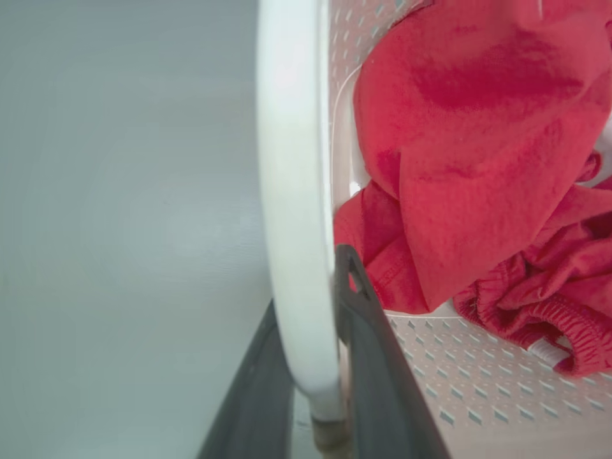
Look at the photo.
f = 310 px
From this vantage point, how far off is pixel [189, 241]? 23.1 centimeters
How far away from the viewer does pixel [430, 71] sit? 14.1 centimeters
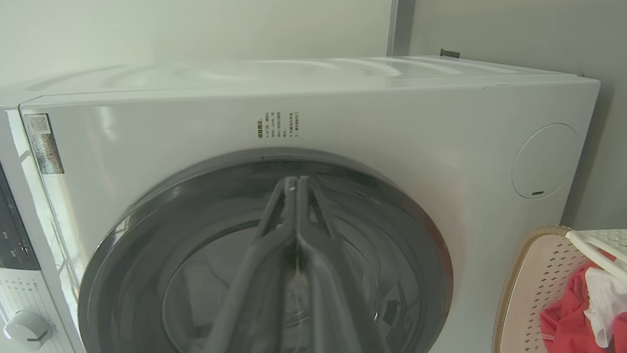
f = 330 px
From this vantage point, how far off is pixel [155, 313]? 44.4 centimeters
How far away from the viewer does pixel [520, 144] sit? 45.1 centimeters
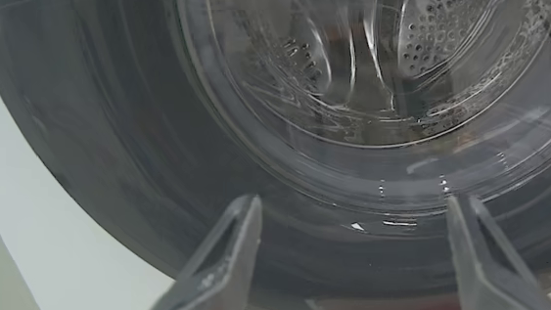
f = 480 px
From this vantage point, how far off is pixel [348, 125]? 35.7 centimeters
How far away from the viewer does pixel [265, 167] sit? 33.8 centimeters
